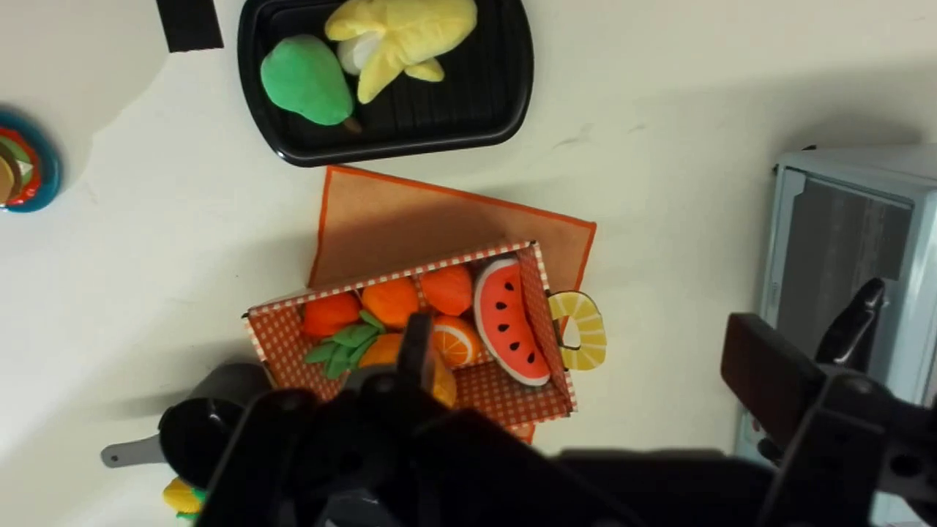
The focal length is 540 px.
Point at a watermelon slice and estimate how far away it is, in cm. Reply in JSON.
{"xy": [509, 321], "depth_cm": 50.3}
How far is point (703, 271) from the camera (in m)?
0.576
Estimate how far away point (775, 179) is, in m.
0.542
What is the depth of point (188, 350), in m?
0.595
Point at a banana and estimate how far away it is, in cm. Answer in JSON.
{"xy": [431, 31], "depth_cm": 44.0}
